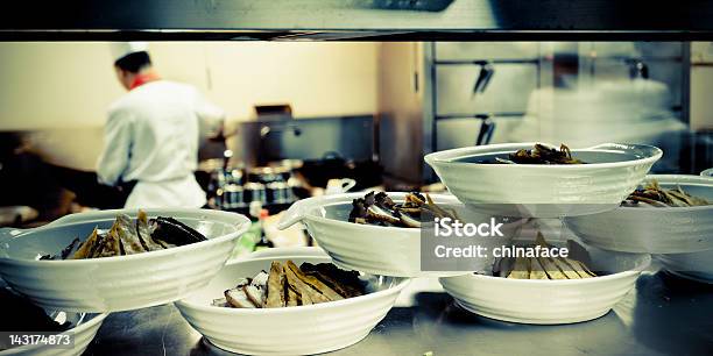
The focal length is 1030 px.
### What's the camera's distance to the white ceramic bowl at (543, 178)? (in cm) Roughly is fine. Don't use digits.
One hundred three centimetres.

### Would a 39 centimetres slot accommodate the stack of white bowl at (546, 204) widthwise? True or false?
True.

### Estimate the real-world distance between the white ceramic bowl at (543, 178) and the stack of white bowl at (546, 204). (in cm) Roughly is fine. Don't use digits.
Three centimetres.

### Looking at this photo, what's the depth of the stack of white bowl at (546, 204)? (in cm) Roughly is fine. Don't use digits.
One hundred four centimetres.

